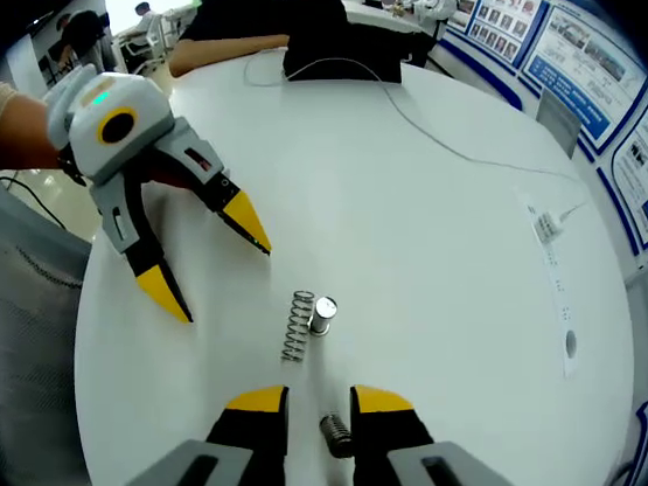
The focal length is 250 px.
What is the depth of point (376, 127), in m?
0.287
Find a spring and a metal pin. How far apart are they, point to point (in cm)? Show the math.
Spring: pixel (300, 312), depth ≈ 18.3 cm
Metal pin: pixel (327, 306), depth ≈ 12.9 cm
Offset in the image plane ≈ 2.2 cm
Depth offset = 18.3 - 12.9 = 5.4 cm
Total distance = √(offset in the image plane² + depth offset²) = √(2.2² + 5.4²) = 5.8 cm
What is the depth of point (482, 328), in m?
0.192
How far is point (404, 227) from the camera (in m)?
0.224
